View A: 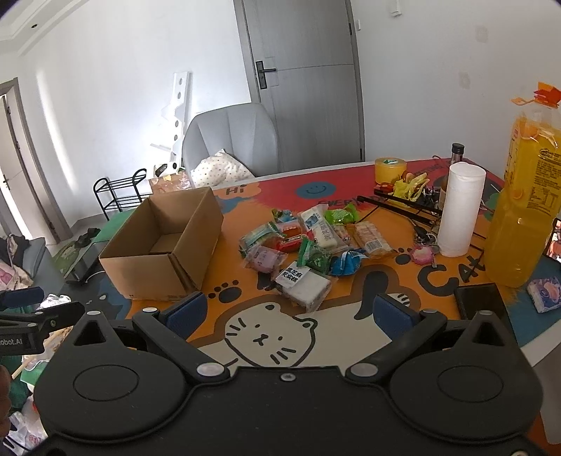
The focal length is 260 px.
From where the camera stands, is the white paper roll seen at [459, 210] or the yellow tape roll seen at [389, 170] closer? For the white paper roll seen at [459, 210] versus the yellow tape roll seen at [389, 170], closer to the camera is the white paper roll.
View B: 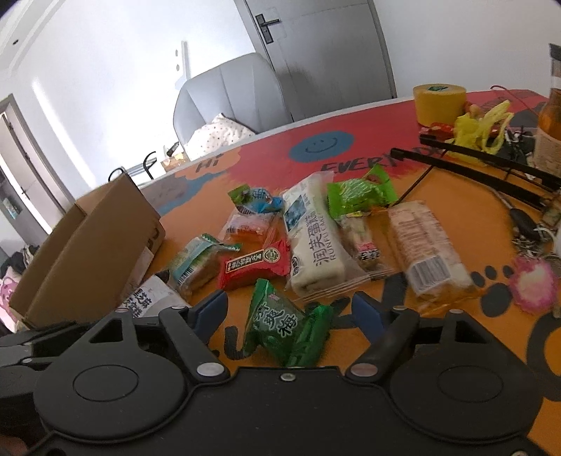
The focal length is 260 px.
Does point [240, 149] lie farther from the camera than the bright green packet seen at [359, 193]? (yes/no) Yes
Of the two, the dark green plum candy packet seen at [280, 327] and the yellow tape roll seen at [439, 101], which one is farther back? Ranking the dark green plum candy packet seen at [280, 327] and the yellow tape roll seen at [439, 101] by depth, the farther comes out as the yellow tape roll.
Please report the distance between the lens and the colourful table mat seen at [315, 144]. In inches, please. The estimated depth of the colourful table mat seen at [315, 144] from the camera is 14.5 inches.
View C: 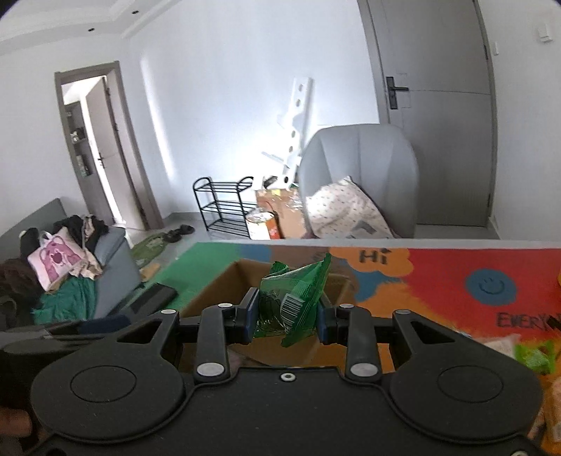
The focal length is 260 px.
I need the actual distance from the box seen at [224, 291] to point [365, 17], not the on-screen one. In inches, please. From the box seen at [224, 291] to point [365, 17] it is 74.2 inches.
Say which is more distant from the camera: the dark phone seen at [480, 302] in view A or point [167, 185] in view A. Given the dark phone seen at [480, 302] in view A and point [167, 185] in view A, the farther one from the lens is point [167, 185] in view A.
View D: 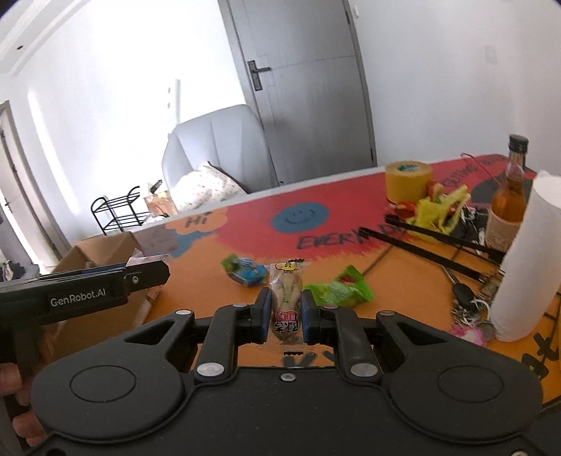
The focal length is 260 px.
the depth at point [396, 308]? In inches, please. The photo places point [396, 308] at a depth of 9.5 inches.
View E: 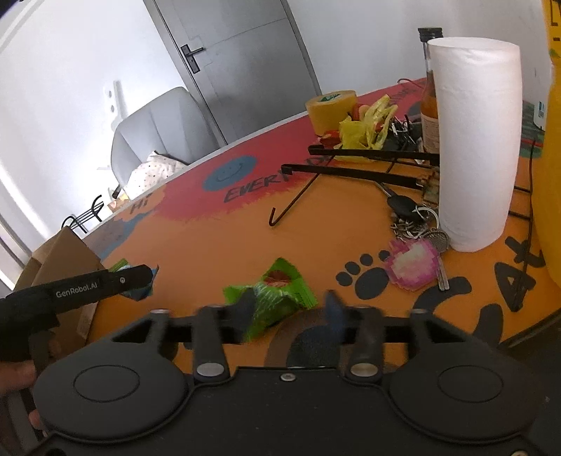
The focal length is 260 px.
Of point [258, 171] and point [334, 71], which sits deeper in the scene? Of point [258, 171] and point [334, 71], the one with the larger depth is point [334, 71].
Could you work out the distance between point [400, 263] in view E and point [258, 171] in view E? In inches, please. The Euclidean distance from point [400, 263] in view E to point [258, 171] in view E measures 9.9 inches.
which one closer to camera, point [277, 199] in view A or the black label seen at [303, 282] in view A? From the camera's viewpoint, the closer of point [277, 199] in view A and the black label seen at [303, 282] in view A is the black label seen at [303, 282] in view A.
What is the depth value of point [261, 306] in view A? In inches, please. The depth at point [261, 306] in view A is 14.2 inches.
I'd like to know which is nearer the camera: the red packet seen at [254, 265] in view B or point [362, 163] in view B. Between the red packet seen at [254, 265] in view B and point [362, 163] in view B, the one closer to the camera is the red packet seen at [254, 265] in view B.
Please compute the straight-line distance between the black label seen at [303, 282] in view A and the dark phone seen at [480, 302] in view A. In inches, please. In the real scene, the black label seen at [303, 282] in view A and the dark phone seen at [480, 302] in view A are separated by 10.0 inches, point to point.
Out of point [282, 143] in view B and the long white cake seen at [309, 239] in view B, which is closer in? Between point [282, 143] in view B and the long white cake seen at [309, 239] in view B, the one that comes first in depth is the long white cake seen at [309, 239] in view B.
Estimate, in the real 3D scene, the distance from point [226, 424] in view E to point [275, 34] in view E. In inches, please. The straight-line distance between point [226, 424] in view E and point [275, 34] in view E is 77.8 inches.
